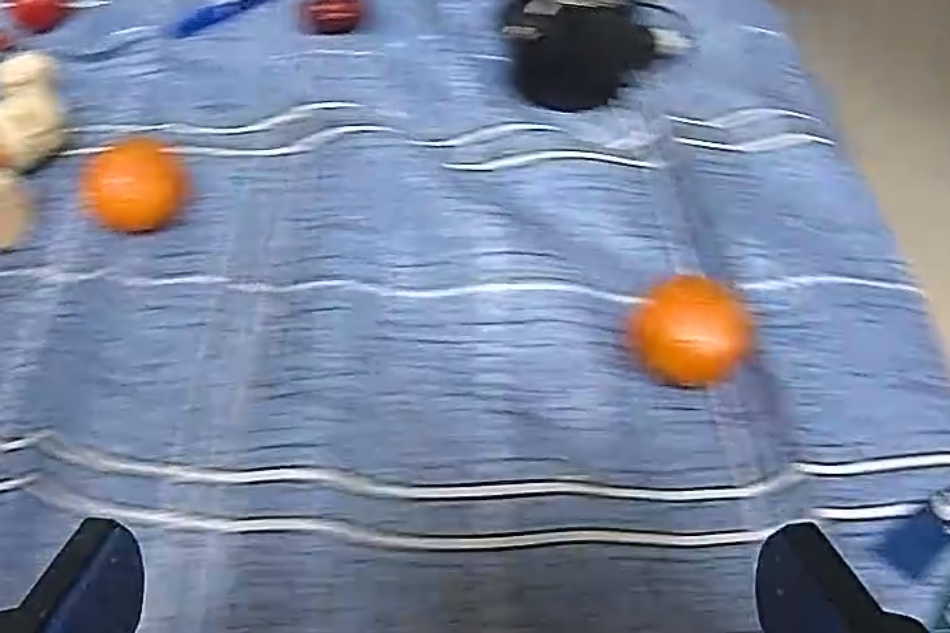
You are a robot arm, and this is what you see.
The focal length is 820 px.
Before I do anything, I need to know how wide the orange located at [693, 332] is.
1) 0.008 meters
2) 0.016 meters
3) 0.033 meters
3) 0.033 meters
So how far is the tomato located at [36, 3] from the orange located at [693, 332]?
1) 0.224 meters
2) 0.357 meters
2) 0.357 meters
